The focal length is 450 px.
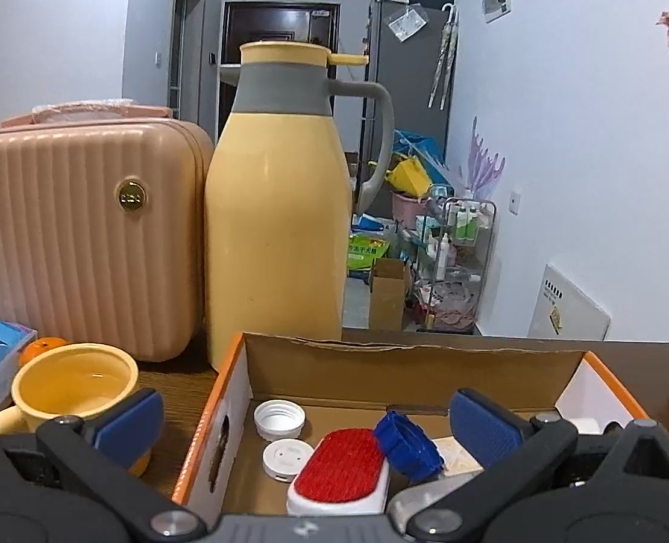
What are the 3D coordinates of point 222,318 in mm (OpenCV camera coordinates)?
(-104, 43, 407)

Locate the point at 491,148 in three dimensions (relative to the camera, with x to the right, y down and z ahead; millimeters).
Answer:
(765, -597, 2041)

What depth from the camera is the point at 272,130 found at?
360 millimetres

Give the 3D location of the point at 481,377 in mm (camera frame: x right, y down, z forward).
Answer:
(135, 95, 388)

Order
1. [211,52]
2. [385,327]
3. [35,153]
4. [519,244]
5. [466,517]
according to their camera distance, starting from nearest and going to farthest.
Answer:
[466,517] → [35,153] → [519,244] → [385,327] → [211,52]

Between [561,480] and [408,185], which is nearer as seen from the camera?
[561,480]

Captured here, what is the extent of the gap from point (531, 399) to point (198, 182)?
0.375 metres

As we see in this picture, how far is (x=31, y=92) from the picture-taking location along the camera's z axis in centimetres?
218.3

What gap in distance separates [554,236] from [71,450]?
156.5 cm

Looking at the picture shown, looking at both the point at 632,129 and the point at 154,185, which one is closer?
the point at 154,185

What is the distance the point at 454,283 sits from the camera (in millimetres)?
2082

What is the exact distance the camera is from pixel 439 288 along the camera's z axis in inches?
82.54

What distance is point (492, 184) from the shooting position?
2012mm

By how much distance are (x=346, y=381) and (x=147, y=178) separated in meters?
0.244

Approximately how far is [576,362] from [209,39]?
4.373 metres

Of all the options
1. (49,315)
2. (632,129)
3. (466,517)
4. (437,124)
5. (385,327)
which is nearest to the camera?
(466,517)

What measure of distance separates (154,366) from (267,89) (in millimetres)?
291

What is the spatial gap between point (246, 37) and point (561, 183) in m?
3.848

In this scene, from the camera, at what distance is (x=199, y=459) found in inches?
9.18

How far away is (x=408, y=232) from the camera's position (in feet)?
8.302

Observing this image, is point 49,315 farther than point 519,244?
No

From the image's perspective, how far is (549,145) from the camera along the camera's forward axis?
57.20 inches

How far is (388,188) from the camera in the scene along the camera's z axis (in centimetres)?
290.4
